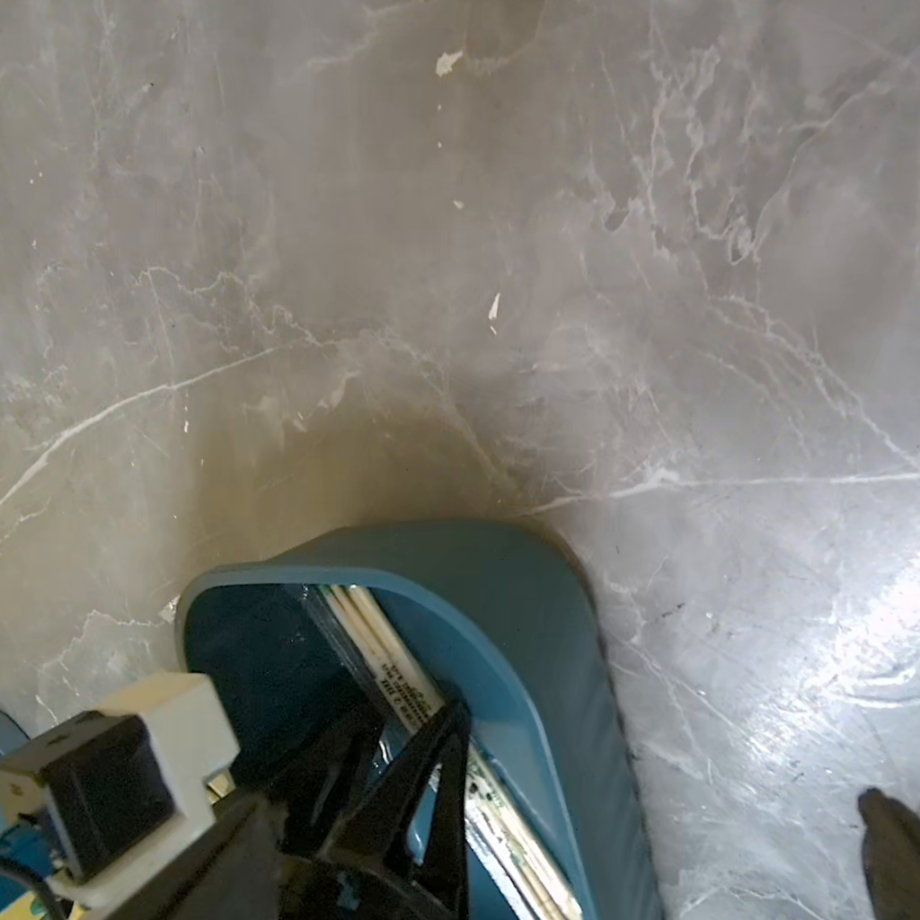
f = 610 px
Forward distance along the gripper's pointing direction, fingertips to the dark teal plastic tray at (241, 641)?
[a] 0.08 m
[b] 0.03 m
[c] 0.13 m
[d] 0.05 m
[c] 0.13 m
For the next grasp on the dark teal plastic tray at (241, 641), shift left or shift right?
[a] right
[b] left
[b] left
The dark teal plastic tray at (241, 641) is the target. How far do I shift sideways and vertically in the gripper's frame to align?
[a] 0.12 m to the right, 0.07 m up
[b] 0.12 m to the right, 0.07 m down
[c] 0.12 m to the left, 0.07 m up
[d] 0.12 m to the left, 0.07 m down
[d] 0.12 m to the left, 0.07 m down
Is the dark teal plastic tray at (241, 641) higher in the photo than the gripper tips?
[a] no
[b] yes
[b] yes
